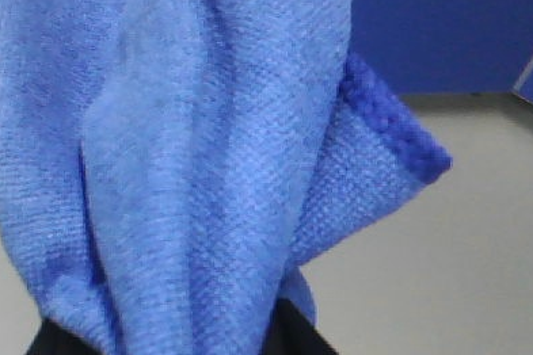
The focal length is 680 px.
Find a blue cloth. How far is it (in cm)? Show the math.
Location: (190, 132)
Opposite edges: (10, 256), (377, 78)
Span in the image = sqrt((377 - 10)^2 + (256 - 78)^2) = 408 px
Actual span ≈ 7.0 cm
Depth = focal length * actual span / span in the image = 680 * 7.0 / 408 = 11.7 cm
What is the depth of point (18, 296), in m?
1.189
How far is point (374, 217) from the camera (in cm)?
12.1
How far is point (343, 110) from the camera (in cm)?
12.0
